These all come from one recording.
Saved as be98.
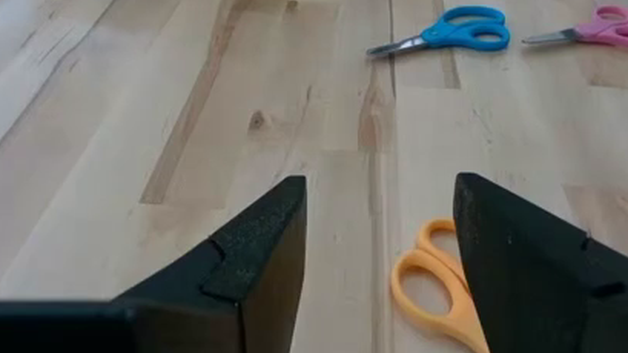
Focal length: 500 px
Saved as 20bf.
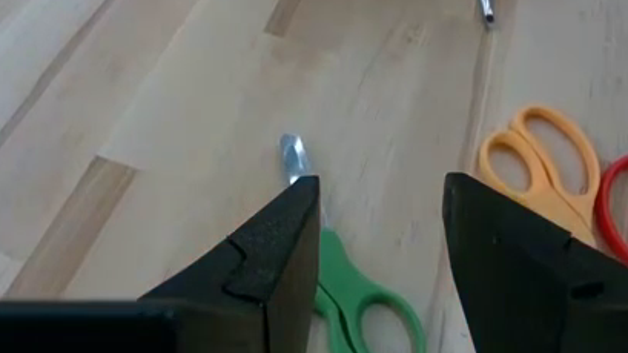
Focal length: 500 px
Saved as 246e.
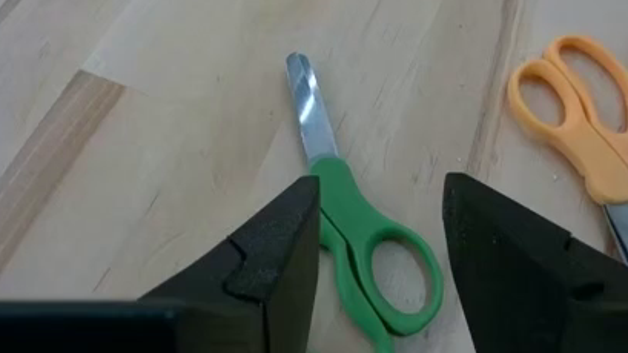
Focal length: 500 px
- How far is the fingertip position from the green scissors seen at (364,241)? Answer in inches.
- That's about 2.9in.
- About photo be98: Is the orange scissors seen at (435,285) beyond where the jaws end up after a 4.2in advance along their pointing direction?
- no
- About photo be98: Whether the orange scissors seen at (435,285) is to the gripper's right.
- yes
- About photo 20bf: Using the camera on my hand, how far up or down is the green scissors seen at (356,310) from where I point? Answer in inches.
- I'd say 3.5in down.
